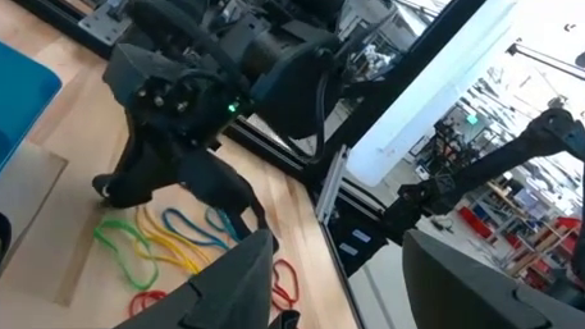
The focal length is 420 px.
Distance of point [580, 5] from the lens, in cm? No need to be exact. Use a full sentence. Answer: From where the picture was taken, point [580, 5] is about 298 cm away.
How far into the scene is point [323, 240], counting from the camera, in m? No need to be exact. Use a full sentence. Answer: Point [323, 240] appears at a camera distance of 0.63 m.
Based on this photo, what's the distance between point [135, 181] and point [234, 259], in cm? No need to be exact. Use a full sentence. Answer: Point [135, 181] and point [234, 259] sit about 30 cm from each other.
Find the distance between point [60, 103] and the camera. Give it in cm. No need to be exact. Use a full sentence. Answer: Point [60, 103] is at a depth of 44 cm.
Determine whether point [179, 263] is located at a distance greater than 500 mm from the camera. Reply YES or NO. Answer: NO
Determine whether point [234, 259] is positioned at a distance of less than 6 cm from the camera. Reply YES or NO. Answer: NO
